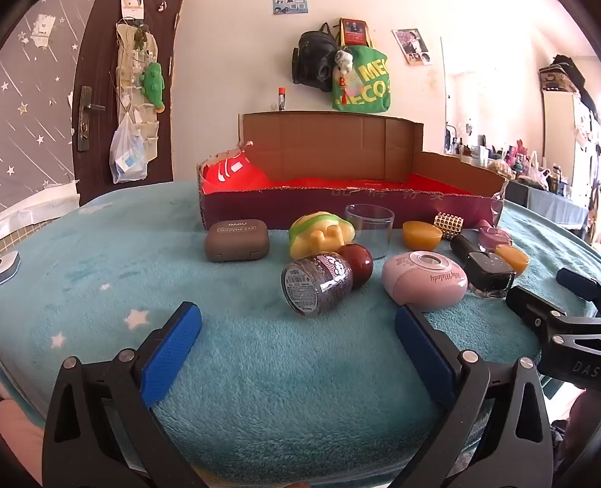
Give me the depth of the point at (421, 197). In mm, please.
201 mm
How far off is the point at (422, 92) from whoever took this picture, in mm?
1093 mm
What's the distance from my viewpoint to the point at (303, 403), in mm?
69 mm
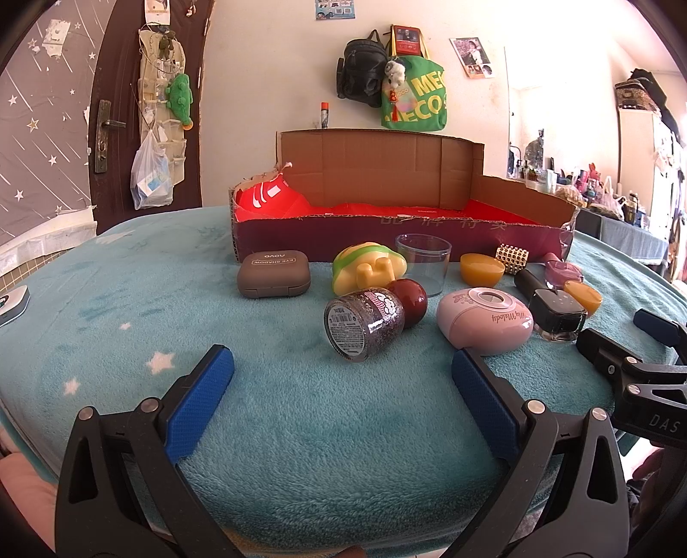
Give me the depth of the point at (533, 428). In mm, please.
50 mm
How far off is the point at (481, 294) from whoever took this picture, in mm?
122 mm
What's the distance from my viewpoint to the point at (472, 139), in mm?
1174 mm
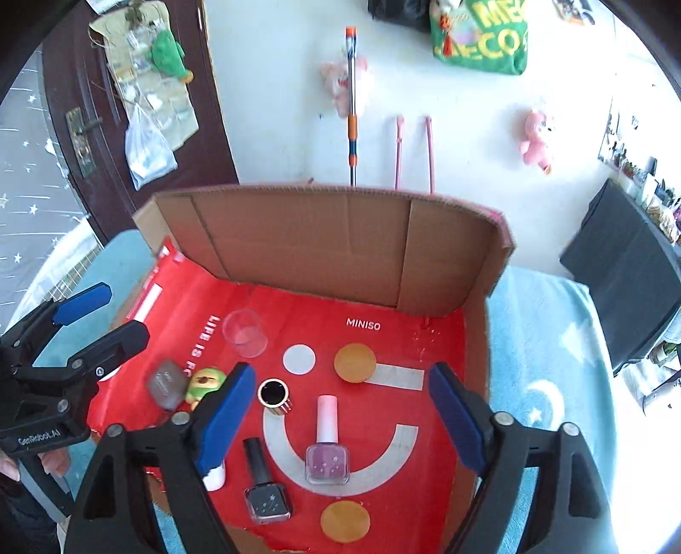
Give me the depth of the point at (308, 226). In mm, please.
218 mm
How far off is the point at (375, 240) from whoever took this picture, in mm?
211 mm
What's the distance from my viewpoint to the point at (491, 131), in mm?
726 mm
